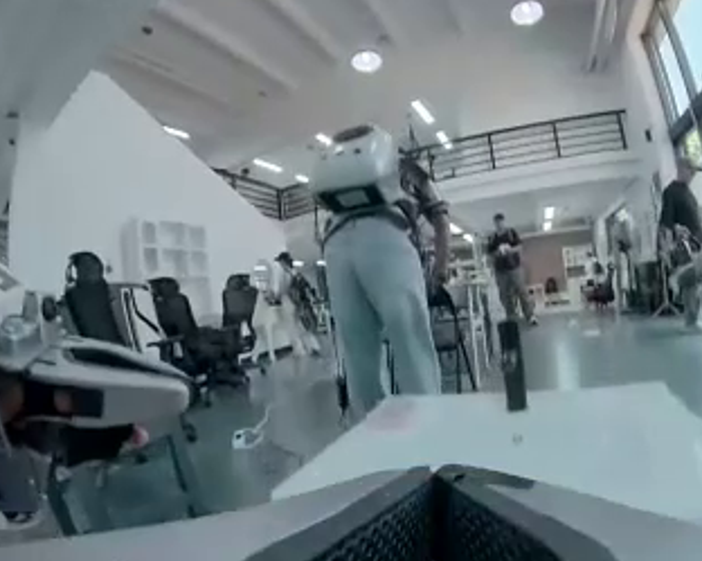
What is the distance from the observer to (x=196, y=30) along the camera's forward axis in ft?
16.270

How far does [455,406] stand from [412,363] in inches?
27.12

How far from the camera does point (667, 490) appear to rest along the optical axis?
216mm

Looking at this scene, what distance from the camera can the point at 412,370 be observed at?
1302 mm

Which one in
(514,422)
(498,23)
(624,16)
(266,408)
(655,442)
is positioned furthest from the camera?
(498,23)

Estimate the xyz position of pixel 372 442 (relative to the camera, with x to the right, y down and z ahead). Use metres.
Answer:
(0.028, 0.271, 0.536)

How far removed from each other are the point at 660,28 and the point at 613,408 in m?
5.951

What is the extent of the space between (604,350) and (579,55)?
5.406m

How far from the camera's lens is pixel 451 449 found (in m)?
0.455

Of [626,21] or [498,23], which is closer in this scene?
[626,21]

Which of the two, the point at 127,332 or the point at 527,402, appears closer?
the point at 527,402

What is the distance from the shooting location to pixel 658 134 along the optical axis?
11.154 feet

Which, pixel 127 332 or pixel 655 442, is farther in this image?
pixel 127 332

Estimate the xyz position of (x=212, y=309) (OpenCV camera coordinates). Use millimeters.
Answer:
(-1749, 352, 4299)

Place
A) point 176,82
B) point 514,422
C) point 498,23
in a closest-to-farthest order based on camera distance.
1. point 514,422
2. point 498,23
3. point 176,82

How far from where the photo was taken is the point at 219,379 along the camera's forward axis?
132.07 inches

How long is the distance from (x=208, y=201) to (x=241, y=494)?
13.018 ft

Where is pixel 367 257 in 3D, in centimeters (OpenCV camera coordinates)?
(6.3, -8.7, 132.2)

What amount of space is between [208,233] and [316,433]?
3.362 metres

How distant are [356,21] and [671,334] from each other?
6.475 meters

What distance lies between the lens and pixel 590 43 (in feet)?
14.056

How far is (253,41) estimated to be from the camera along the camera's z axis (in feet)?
18.094

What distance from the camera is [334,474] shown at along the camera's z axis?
45.7 centimetres
